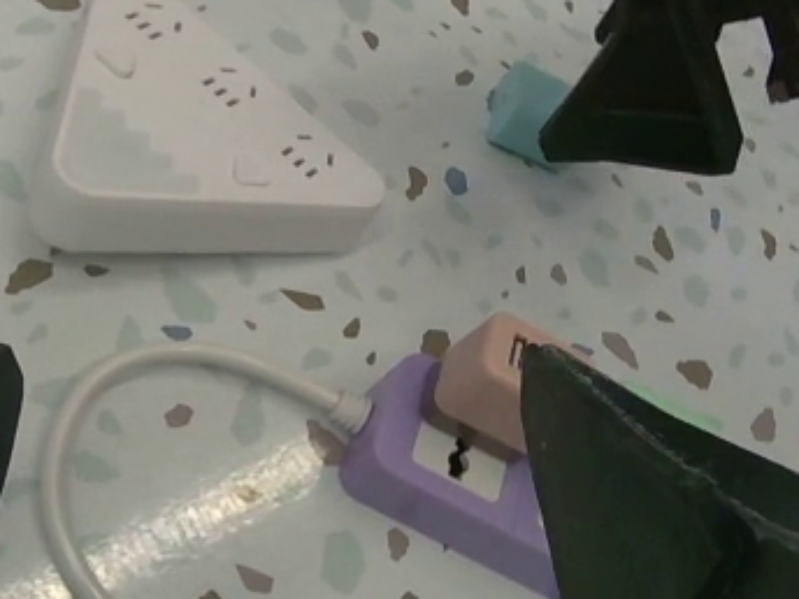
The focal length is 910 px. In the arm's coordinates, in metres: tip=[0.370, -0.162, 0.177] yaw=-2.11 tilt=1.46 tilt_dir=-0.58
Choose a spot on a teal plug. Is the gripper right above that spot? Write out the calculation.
Teal plug: pixel (526, 98)
Going straight down, the gripper lands at: (117, 592)
Offset right in the picture ≈ 0.162 m
Offset up in the picture ≈ 0.225 m
Picture right, in the arm's axes = (cos(yaw), sin(yaw)) = (cos(-2.11), sin(-2.11)) = (-0.513, -0.858)
Picture up, in the arm's axes = (-sin(yaw), cos(yaw)) = (0.858, -0.513)
Move = offset right × picture right + offset up × picture up = 0.162 × (-0.513, -0.858) + 0.225 × (0.858, -0.513) = (0.110, -0.254) m
Target = tip + move = (0.370, -0.162) + (0.110, -0.254) = (0.480, -0.416) m
Distance to move = √(0.110² + (-0.254)²) = 0.277 m
Lined up (within 0.02 m)? 0.277 ≥ 0.02, so no
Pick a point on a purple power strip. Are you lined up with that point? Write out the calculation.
Purple power strip: pixel (500, 535)
Going straight down, the gripper lands at: (117, 592)
Offset right in the picture ≈ 0.122 m
Offset up in the picture ≈ 0.020 m
Picture right, in the arm's axes = (cos(yaw), sin(yaw)) = (cos(-2.11), sin(-2.11)) = (-0.513, -0.858)
Picture up, in the arm's axes = (-sin(yaw), cos(yaw)) = (0.858, -0.513)
Move = offset right × picture right + offset up × picture up = 0.122 × (-0.513, -0.858) + 0.020 × (0.858, -0.513) = (-0.045, -0.115) m
Target = tip + move = (0.370, -0.162) + (-0.045, -0.115) = (0.325, -0.277) m
Distance to move = √((-0.045)² + (-0.115)²) = 0.123 m
Lined up (within 0.02 m)? 0.123 ≥ 0.02, so no
